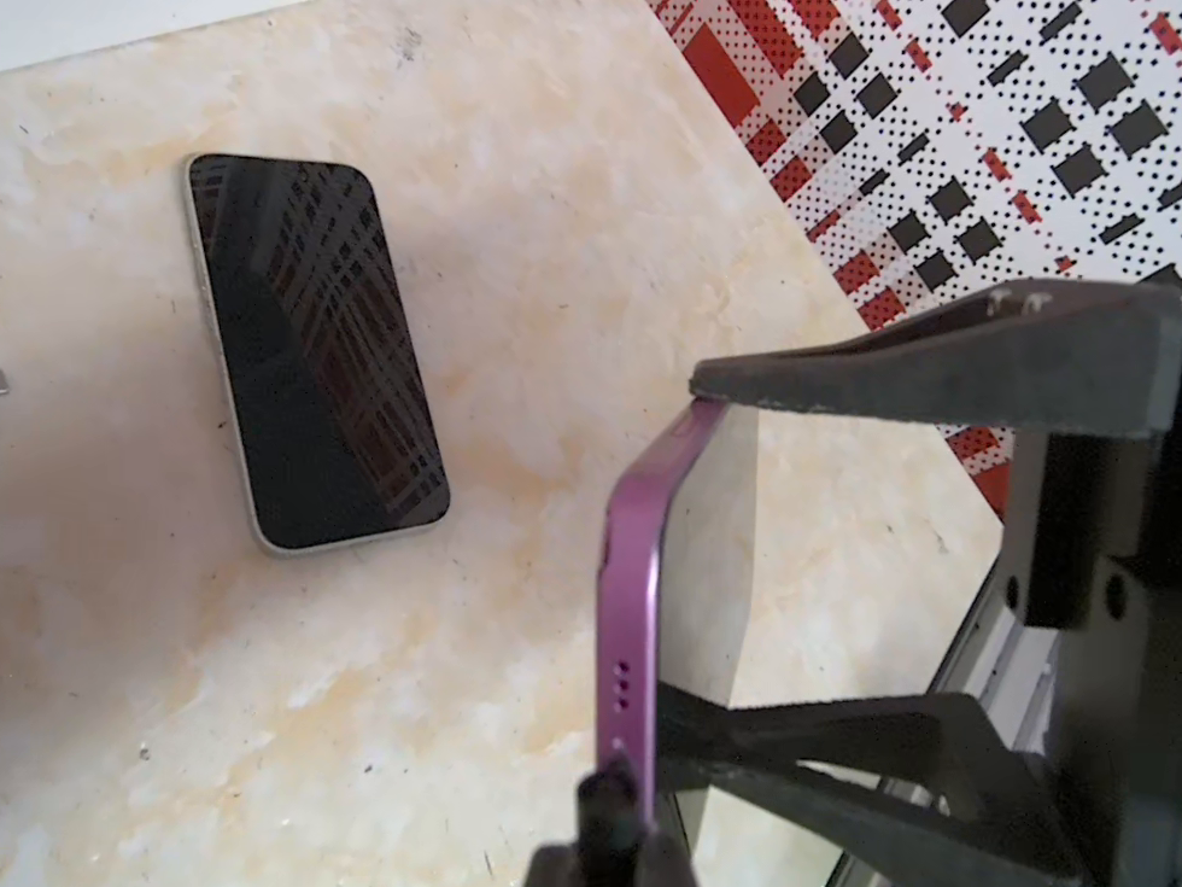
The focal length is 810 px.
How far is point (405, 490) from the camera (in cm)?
29.9
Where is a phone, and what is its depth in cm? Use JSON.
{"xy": [328, 401], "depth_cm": 29.6}
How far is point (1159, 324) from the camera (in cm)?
12.6
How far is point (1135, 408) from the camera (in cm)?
12.9
